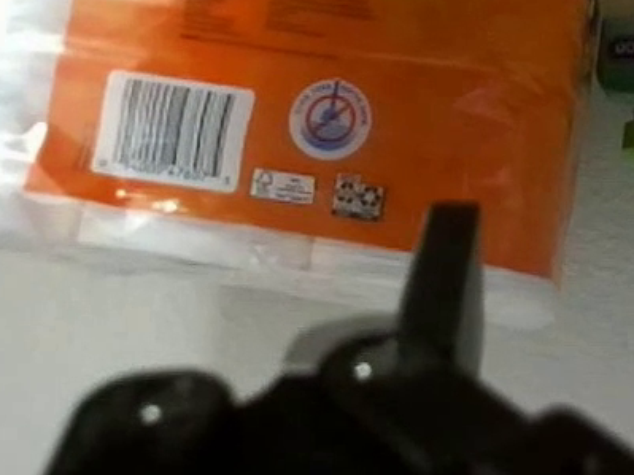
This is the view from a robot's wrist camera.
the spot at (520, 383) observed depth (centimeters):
86
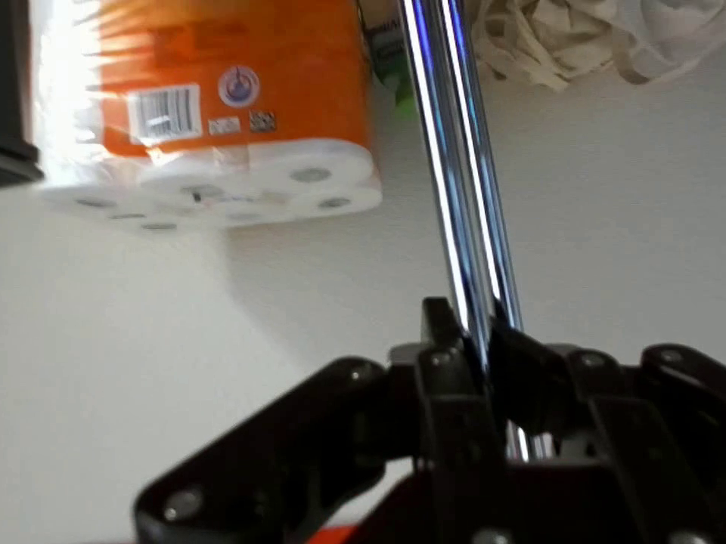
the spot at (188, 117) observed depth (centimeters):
48
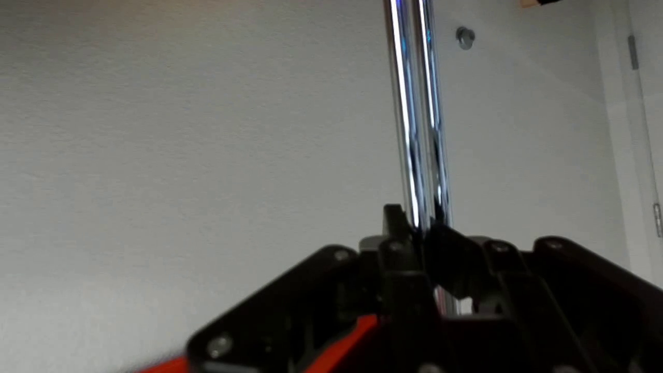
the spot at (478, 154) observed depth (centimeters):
102
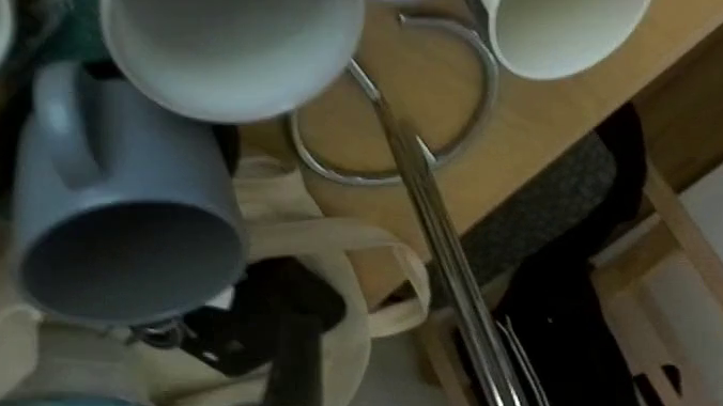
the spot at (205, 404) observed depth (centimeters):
66
